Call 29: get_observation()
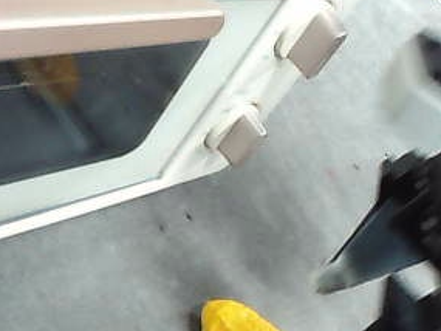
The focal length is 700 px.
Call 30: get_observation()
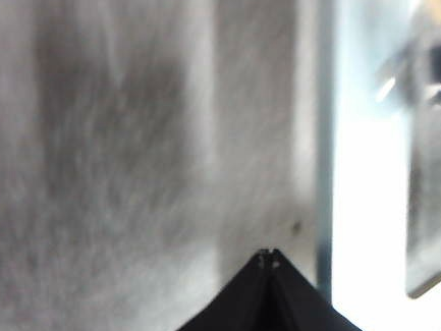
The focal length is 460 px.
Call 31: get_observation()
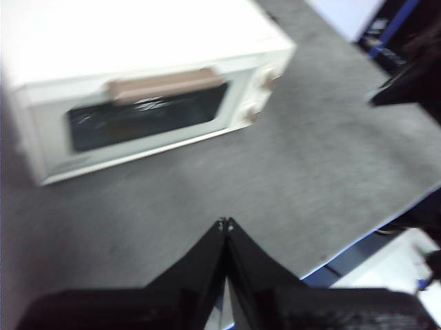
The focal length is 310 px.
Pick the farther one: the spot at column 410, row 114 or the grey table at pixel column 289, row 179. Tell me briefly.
Probably the spot at column 410, row 114.
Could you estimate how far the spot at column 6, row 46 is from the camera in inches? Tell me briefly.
Looks like 11.0 in.
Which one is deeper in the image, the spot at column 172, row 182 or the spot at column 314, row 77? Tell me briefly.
The spot at column 314, row 77 is more distant.
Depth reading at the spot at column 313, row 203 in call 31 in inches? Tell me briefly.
Maybe 22.0 in.
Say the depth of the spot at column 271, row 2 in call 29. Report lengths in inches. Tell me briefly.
About 12.5 in from the camera.
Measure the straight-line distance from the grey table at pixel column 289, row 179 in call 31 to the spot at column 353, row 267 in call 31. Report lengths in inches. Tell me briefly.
Roughly 7.1 in in a straight line.
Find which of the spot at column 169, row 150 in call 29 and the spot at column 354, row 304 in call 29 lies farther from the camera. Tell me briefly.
The spot at column 354, row 304 in call 29 is the farther one.
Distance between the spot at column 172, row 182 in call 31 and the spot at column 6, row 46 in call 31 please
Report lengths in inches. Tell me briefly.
approx 10.7 in
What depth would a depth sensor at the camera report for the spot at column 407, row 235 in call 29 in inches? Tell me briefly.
It's roughly 13.2 in from the lens.
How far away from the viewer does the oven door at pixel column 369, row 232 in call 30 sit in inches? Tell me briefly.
7.4 in from the camera.
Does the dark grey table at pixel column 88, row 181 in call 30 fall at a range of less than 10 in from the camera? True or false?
true
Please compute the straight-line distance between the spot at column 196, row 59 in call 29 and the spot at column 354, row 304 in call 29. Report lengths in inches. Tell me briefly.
approx 9.3 in
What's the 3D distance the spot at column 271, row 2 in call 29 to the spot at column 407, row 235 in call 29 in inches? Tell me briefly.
roughly 5.0 in
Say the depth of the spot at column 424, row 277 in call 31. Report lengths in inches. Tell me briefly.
21.5 in from the camera.
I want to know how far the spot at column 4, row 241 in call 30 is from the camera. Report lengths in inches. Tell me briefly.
4.2 in.
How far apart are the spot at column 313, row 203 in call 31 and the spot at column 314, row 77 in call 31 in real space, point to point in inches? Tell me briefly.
approx 14.8 in
